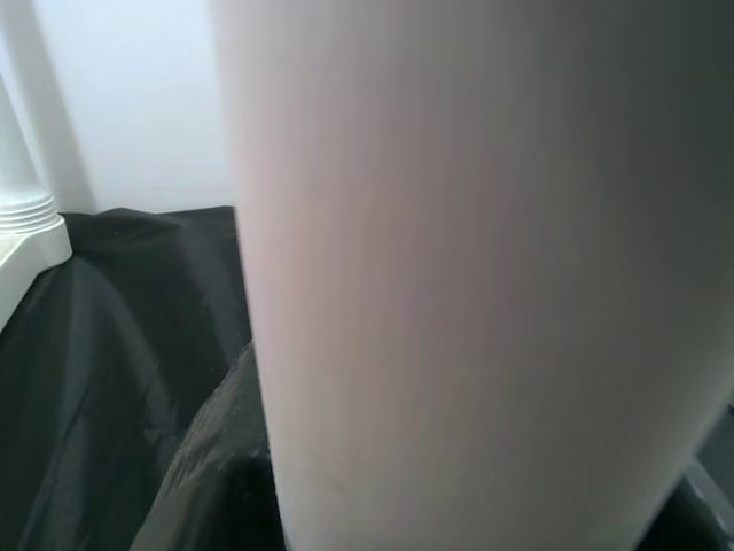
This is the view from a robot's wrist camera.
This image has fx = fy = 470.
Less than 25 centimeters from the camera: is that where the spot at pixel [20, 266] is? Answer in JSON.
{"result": false}
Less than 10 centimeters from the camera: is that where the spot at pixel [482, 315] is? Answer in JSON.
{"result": true}
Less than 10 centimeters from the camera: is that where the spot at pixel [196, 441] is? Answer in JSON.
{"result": true}
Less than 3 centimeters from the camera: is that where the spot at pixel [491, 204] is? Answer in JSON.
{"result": false}
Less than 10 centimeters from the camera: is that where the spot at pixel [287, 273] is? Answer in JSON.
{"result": true}
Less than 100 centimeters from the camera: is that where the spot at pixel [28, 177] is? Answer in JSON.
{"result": true}
